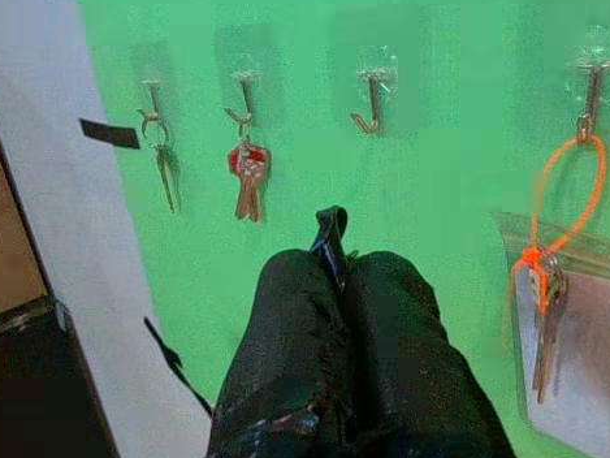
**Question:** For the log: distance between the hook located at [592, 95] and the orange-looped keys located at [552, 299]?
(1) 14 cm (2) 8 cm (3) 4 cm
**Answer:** 2

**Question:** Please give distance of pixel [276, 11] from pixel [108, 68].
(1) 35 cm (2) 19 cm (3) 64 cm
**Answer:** 2

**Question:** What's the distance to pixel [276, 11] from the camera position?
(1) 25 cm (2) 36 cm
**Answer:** 1

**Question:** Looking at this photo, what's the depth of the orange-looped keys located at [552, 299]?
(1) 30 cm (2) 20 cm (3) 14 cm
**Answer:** 2

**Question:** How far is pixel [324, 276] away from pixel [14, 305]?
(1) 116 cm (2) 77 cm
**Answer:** 2

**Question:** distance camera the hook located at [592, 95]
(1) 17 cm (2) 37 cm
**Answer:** 1

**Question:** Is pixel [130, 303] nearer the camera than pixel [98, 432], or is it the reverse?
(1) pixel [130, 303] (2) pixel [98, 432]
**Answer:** 1

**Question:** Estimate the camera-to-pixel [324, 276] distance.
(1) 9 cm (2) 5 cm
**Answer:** 1

